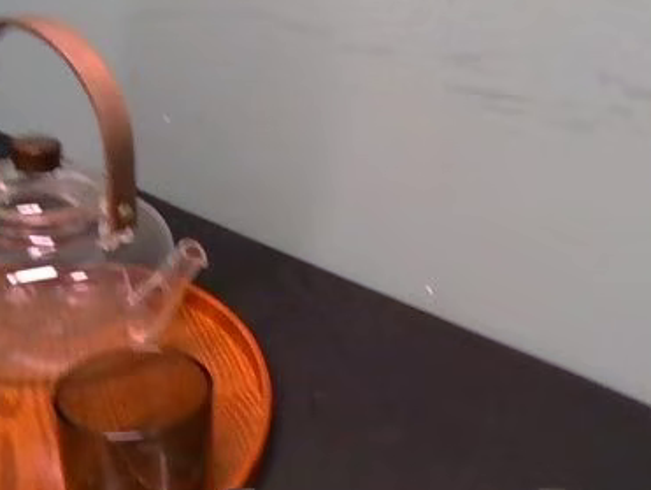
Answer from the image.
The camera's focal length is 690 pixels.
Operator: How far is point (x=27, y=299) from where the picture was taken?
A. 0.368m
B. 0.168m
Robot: A
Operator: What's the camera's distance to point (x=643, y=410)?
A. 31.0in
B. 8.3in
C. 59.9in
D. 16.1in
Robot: D
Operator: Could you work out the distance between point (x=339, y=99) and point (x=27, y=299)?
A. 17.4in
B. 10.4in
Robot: B
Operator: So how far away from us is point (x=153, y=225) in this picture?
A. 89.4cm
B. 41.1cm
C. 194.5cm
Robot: B
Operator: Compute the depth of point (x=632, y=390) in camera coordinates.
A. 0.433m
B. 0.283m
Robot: A
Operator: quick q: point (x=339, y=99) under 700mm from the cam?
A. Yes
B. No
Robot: A
